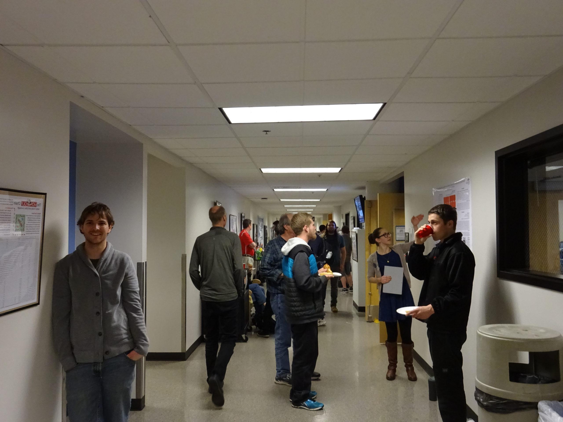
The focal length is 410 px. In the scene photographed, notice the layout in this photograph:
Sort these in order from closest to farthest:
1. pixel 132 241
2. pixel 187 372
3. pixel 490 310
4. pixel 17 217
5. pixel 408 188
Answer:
pixel 17 217 → pixel 490 310 → pixel 132 241 → pixel 187 372 → pixel 408 188

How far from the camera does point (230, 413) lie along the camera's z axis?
3420 millimetres

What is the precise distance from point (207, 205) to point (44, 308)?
13.3 feet

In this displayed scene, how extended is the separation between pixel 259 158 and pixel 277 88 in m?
2.48

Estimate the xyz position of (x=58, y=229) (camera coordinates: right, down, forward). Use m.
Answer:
(-1.31, 0.11, 2.39)

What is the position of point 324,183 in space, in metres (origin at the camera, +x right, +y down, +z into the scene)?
(0.82, -0.53, 7.80)

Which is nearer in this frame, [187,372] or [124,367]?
[124,367]

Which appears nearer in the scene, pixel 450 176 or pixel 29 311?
pixel 29 311

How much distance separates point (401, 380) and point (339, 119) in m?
2.77

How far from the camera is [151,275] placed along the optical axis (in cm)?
512

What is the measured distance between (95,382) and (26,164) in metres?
1.25

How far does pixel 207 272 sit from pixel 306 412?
1.47 m

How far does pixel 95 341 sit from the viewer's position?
7.39ft

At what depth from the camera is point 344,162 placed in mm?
5367

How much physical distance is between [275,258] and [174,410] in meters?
1.61

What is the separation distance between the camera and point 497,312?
9.46ft

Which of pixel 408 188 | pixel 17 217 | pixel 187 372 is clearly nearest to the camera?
pixel 17 217

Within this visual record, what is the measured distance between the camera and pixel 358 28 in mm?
1746

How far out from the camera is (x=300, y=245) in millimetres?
3312

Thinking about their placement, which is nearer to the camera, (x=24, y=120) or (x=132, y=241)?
(x=24, y=120)

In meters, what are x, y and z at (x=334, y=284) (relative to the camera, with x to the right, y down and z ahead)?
(1.04, 1.42, 7.94)

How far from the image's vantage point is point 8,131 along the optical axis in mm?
1963

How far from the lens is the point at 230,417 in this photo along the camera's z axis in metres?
3.32
